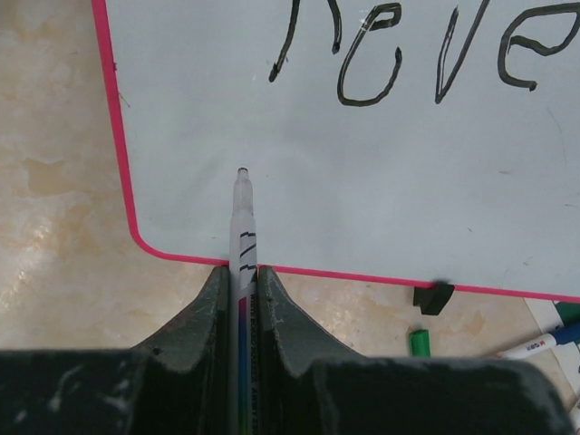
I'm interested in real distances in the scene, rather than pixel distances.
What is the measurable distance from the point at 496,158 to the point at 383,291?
0.444ft

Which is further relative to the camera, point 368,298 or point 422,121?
point 368,298

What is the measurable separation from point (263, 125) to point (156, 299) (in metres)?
0.163

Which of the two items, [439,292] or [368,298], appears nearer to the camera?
[439,292]

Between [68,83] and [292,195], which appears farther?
[68,83]

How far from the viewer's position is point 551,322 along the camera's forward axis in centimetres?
33.0

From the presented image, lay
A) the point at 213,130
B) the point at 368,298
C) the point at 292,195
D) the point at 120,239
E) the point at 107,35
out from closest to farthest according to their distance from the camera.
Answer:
the point at 107,35 < the point at 213,130 < the point at 292,195 < the point at 120,239 < the point at 368,298

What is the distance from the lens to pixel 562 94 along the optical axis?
0.193 meters

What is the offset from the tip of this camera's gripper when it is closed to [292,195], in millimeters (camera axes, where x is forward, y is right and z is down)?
(84, 17, -35)

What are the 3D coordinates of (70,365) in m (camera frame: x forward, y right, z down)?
(0.031, -0.018, 0.012)

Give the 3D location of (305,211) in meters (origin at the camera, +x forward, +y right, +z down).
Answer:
(0.242, 0.009, -0.004)

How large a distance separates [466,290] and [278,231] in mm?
149

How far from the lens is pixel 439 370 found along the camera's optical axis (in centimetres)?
3.4

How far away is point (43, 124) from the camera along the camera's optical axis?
0.908 feet

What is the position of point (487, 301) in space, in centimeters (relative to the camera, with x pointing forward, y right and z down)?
(32.4, 15.6, 6.7)

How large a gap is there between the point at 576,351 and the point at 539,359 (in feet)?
0.104

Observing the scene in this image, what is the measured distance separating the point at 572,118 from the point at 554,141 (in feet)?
0.044

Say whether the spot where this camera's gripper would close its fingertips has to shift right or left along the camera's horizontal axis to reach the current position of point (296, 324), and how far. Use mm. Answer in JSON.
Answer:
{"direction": "right", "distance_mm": 18}

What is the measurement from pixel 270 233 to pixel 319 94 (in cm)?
9.8

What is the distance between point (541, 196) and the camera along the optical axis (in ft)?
0.774

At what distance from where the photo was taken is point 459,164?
0.720 feet

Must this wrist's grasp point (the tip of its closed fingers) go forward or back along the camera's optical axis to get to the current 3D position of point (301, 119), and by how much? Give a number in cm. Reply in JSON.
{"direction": "forward", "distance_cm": 5.0}

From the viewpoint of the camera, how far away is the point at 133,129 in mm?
198

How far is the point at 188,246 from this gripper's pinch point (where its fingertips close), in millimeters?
124

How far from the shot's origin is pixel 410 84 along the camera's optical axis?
0.187m

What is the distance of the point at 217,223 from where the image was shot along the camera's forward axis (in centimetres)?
24.7

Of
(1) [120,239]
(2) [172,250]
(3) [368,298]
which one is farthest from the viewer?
(3) [368,298]
